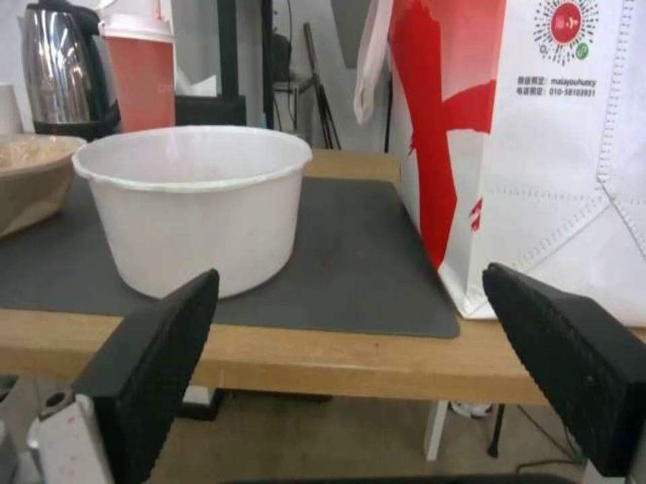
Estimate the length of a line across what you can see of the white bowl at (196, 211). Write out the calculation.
Physical size ≈ 17.8 cm
Edges: (98, 211), (297, 211)
Size in the image = 297 − 98 = 199 px
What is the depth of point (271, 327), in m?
0.292
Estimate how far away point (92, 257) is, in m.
0.359
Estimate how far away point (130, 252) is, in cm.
28.8
